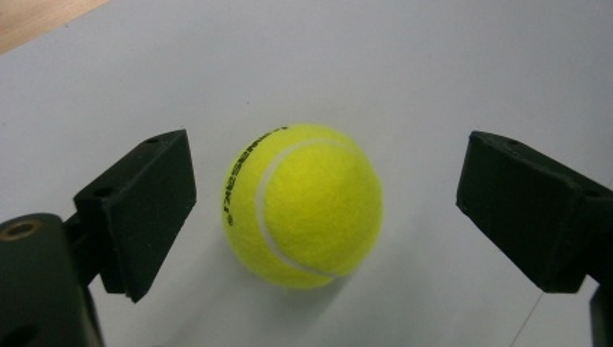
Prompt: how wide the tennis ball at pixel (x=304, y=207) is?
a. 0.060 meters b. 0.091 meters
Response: a.

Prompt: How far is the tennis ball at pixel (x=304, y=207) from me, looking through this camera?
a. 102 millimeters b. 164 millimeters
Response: a.

